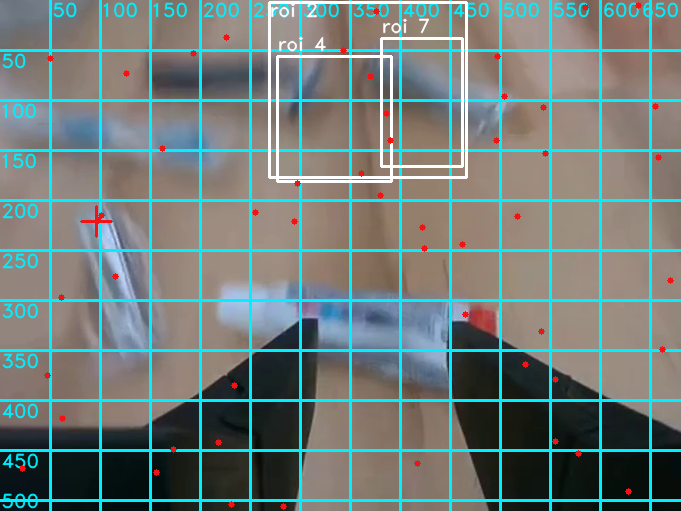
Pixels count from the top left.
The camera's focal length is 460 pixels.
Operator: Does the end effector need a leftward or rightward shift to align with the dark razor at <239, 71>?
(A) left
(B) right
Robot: A
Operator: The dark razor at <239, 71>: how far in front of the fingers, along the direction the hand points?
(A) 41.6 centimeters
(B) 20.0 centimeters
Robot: B
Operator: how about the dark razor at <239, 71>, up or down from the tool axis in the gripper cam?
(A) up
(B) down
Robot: A
